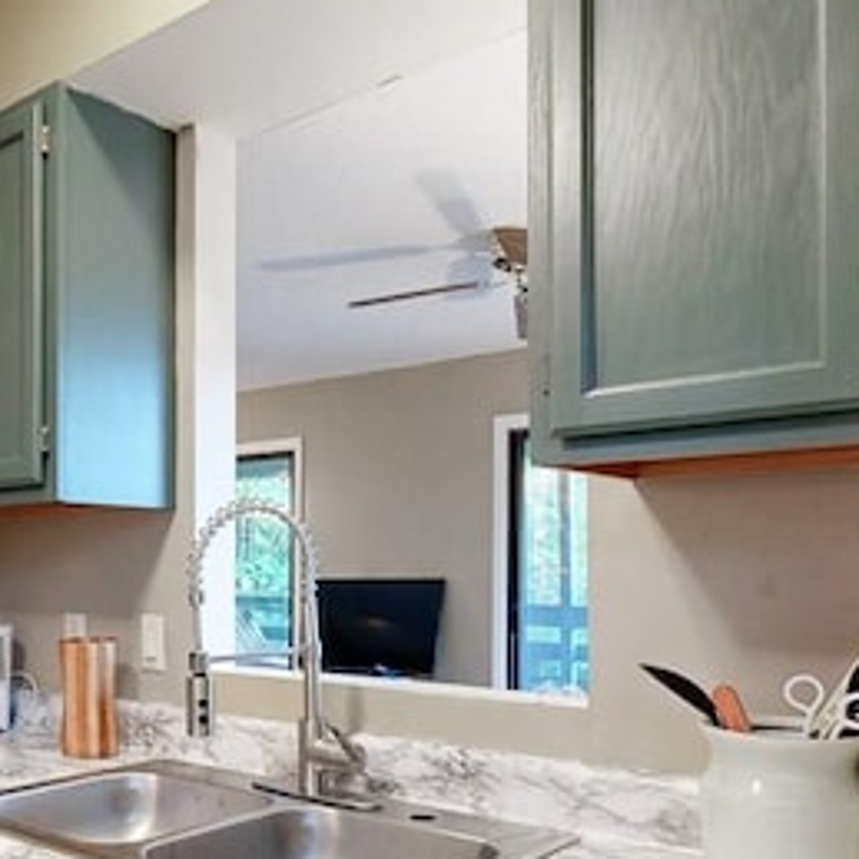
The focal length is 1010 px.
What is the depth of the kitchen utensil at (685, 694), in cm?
117.8
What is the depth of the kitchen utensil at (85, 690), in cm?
197.6
